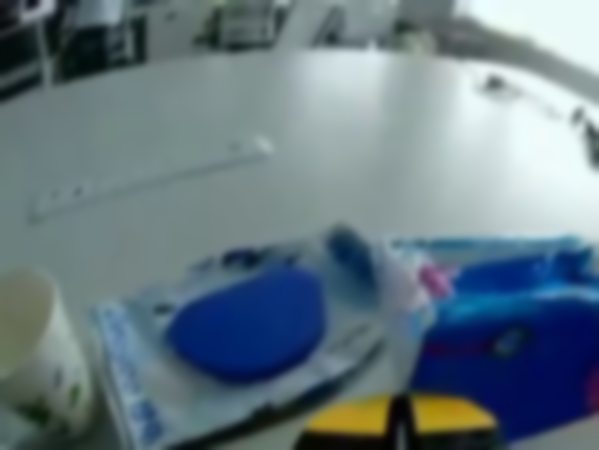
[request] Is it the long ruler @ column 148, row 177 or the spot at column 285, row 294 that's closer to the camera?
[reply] That's the spot at column 285, row 294.
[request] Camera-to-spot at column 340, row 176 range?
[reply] Roughly 399 mm from the viewpoint.
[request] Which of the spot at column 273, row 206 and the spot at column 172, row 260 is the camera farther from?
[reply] My answer is the spot at column 273, row 206.
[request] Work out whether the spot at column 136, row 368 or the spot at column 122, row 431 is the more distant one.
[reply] My answer is the spot at column 136, row 368.
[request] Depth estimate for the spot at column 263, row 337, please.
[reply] About 218 mm from the camera.
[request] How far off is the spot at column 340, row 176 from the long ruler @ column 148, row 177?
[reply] 216 mm
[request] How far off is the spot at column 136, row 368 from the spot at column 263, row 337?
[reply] Best guess: 84 mm.
